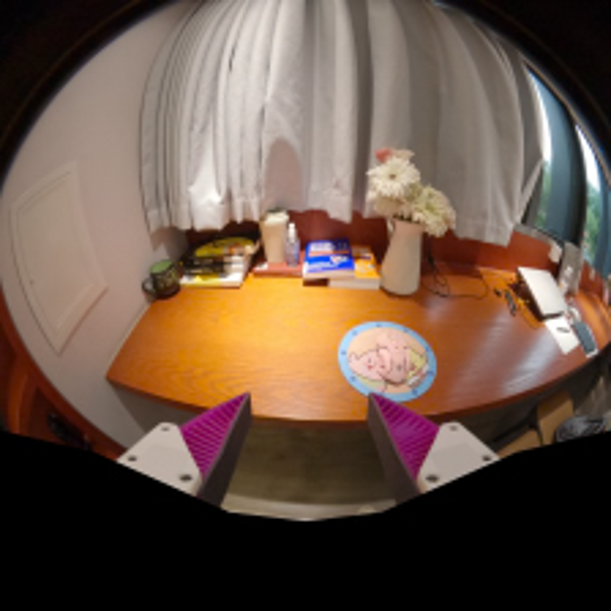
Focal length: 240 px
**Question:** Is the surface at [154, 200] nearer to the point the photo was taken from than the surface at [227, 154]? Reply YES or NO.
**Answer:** NO

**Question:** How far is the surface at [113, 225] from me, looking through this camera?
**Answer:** The photo places the surface at [113, 225] at a depth of 17.2 inches.

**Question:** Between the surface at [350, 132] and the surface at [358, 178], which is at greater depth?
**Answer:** Of the pair the surface at [350, 132] and the surface at [358, 178], the one farther out is the surface at [358, 178].

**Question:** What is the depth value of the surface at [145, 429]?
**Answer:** As far as I can tell, the surface at [145, 429] is 21.4 inches from the camera.

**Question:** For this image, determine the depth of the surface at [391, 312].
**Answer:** The camera is separated from the surface at [391, 312] by 23.4 inches.

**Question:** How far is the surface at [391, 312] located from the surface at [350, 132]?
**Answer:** The direct distance between the surface at [391, 312] and the surface at [350, 132] works out to 18.6 inches.

